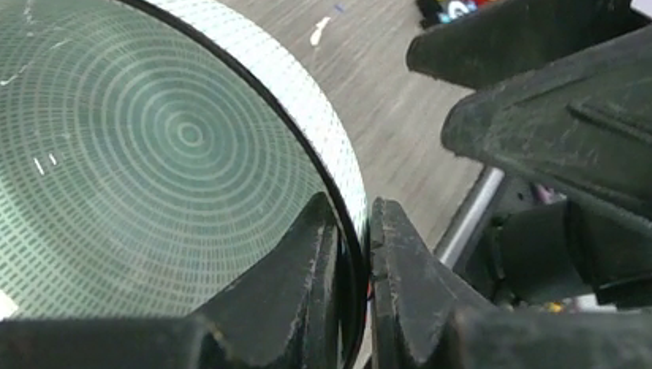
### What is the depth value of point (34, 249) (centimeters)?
Approx. 18.2 centimeters

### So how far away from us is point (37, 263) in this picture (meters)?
Approx. 0.183 meters

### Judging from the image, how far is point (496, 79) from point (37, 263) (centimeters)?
Approx. 17.5 centimeters

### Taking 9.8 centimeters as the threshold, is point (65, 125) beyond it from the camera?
Yes

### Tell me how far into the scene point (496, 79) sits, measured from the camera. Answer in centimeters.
Approx. 26.5 centimeters

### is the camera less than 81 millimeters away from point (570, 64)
No

